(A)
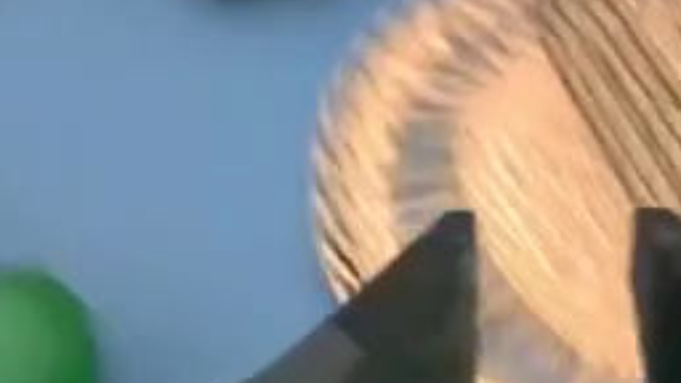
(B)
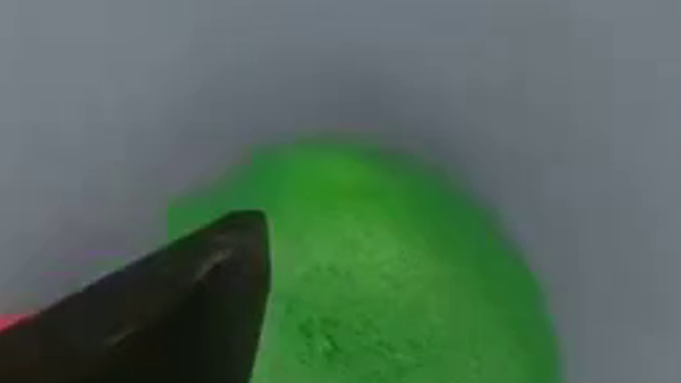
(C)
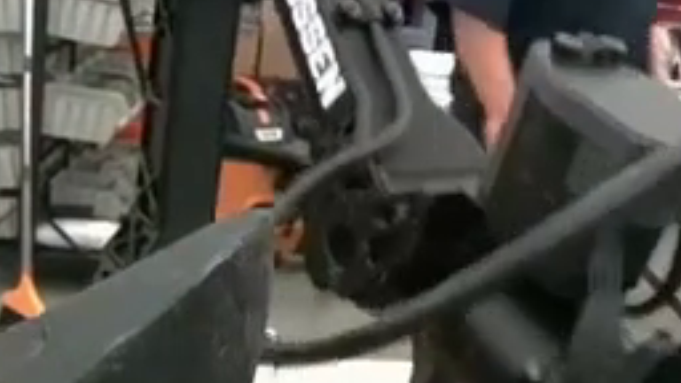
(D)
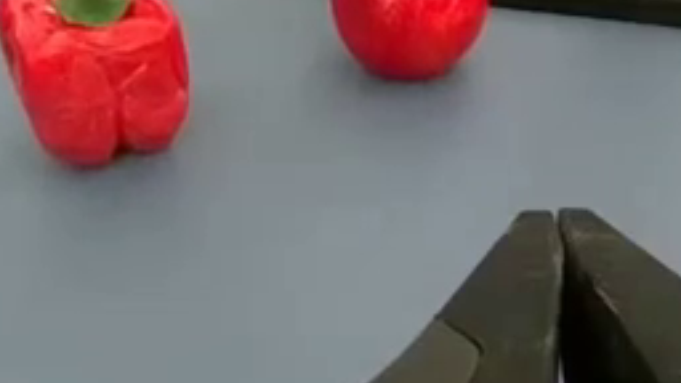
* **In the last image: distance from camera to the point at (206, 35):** 48.6 cm.
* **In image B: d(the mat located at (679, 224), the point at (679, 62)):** 3.7 cm.
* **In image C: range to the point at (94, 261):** 262.1 cm.
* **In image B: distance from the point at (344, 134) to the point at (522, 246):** 4.8 cm.
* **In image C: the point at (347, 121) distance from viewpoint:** 35.4 cm.
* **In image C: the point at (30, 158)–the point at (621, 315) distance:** 243.0 cm.
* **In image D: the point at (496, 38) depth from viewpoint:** 48.4 cm.
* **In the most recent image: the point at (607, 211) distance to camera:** 36.0 cm.
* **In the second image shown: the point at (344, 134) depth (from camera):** 19.2 cm.
